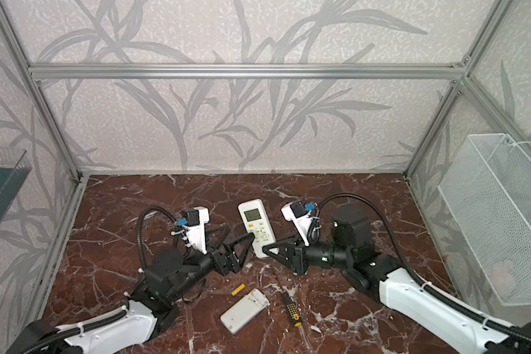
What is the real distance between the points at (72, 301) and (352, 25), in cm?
103.5
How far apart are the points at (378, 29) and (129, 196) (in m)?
0.89
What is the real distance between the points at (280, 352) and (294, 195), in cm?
52.2
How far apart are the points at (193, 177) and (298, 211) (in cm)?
59.7
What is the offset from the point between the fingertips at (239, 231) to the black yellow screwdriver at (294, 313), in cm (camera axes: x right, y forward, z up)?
14.4, 12.0, -21.9
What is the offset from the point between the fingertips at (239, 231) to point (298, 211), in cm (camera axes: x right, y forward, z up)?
11.7, -6.1, 4.5
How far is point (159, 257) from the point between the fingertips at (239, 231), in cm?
21.0
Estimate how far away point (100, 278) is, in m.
0.99
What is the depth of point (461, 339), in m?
0.48
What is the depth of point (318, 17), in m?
0.89
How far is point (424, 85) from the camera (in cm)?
103.4
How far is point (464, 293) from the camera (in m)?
1.01
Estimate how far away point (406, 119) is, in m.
1.14
